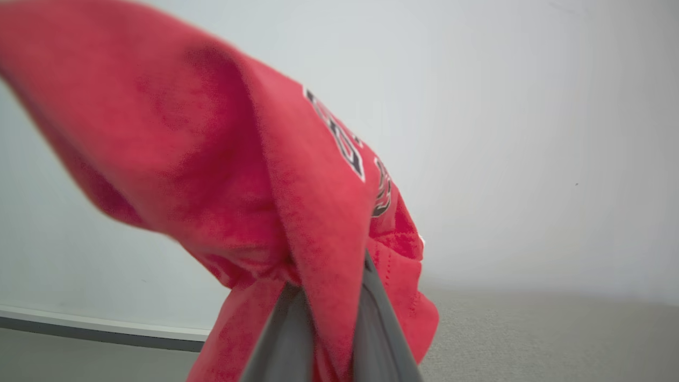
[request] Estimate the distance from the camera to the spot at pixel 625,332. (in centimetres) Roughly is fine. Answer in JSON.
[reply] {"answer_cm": 37}
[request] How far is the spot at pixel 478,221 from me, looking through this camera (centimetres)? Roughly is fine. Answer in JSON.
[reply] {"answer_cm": 54}
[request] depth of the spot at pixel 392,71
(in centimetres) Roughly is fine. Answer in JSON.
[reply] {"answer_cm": 45}
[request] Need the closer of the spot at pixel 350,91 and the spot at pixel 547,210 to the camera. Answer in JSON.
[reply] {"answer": "spot at pixel 350,91"}
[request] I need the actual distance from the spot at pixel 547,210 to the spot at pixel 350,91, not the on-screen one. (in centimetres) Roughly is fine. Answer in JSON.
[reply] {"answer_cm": 47}
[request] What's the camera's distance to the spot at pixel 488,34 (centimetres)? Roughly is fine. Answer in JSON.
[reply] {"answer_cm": 44}
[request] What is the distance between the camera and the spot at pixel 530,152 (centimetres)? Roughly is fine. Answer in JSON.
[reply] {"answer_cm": 50}
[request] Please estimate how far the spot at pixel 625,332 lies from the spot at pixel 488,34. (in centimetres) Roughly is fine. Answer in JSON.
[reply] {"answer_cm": 53}
